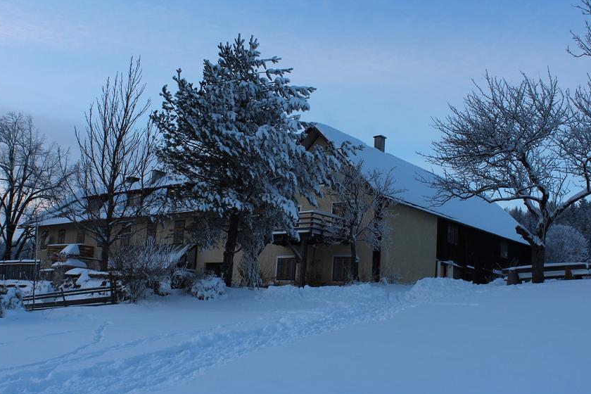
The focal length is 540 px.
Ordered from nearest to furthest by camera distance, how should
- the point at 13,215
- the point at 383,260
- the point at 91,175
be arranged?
the point at 91,175
the point at 383,260
the point at 13,215

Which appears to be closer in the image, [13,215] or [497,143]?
[497,143]

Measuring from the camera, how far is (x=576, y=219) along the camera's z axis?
7187 centimetres

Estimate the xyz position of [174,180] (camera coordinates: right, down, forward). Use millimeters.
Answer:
(-4589, -626, 20091)

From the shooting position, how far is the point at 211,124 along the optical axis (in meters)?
18.2

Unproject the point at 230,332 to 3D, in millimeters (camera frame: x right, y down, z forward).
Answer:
(-1244, 2582, 10208)

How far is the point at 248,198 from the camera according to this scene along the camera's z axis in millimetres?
18976

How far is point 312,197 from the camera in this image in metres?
21.5

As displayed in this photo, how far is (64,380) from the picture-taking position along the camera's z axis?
273 inches

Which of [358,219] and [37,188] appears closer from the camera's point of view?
[358,219]

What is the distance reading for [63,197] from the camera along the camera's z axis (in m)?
19.2

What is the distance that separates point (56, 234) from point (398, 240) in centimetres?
2625

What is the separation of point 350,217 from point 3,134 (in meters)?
27.8

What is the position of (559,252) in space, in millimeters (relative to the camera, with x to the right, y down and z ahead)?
(26111, 5529, 54393)

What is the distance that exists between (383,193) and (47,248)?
2283 centimetres

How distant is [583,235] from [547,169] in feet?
185

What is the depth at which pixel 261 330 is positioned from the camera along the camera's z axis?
10601 millimetres

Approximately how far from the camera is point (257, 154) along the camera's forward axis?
59.7 feet

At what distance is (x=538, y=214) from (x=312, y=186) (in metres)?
8.12

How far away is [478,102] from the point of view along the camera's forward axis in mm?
20284

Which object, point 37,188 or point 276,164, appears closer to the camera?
point 276,164

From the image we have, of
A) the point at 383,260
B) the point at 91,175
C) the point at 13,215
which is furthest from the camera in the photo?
the point at 13,215

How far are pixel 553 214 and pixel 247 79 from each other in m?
11.8
